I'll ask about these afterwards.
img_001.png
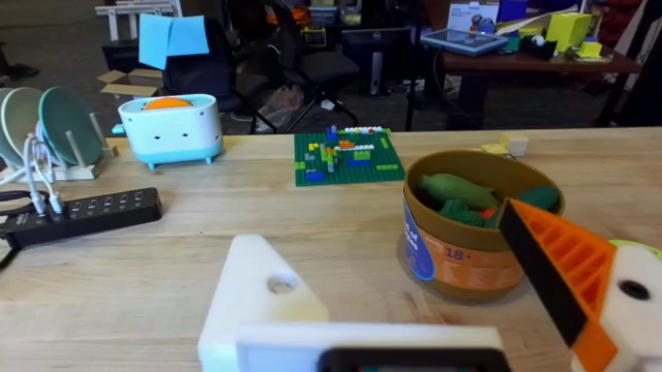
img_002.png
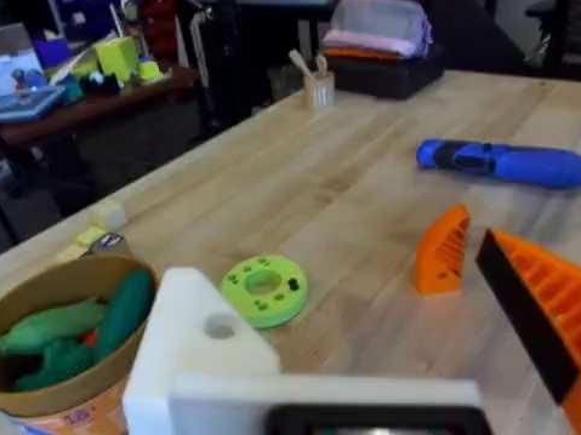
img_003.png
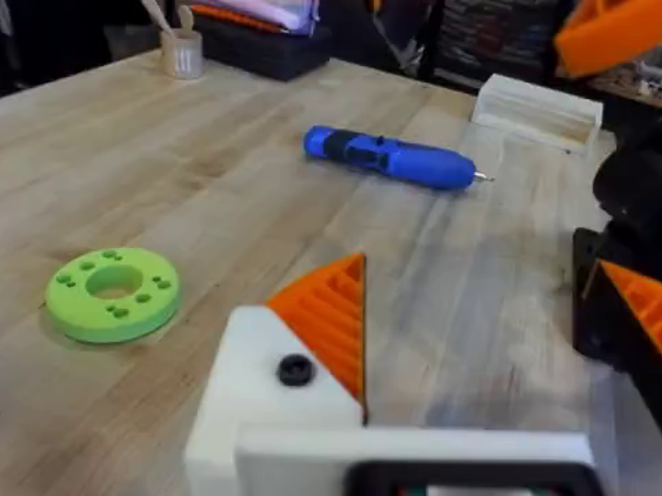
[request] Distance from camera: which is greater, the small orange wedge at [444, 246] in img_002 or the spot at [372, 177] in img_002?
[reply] The spot at [372, 177] in img_002
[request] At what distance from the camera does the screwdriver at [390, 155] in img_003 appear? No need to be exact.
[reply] 23 in
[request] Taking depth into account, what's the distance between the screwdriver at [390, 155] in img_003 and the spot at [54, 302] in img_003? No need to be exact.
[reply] 15 in
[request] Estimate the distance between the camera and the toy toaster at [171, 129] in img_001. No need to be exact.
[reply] 22 in
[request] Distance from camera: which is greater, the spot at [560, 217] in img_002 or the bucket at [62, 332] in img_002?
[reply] The spot at [560, 217] in img_002
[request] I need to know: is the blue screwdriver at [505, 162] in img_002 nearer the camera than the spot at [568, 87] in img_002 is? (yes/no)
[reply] Yes
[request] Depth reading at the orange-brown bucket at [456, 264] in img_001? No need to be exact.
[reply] 14 in
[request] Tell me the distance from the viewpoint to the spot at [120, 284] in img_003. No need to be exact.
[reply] 16 in
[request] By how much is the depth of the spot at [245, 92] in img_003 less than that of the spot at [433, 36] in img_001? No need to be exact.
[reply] 36 in
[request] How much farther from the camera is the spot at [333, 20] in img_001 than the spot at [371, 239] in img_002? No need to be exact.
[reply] 109 in
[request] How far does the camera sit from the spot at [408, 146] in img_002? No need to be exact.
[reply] 28 in
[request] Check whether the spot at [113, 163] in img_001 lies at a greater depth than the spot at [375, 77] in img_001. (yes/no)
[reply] No
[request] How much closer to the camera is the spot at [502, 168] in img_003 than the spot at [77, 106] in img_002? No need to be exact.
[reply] 33 in
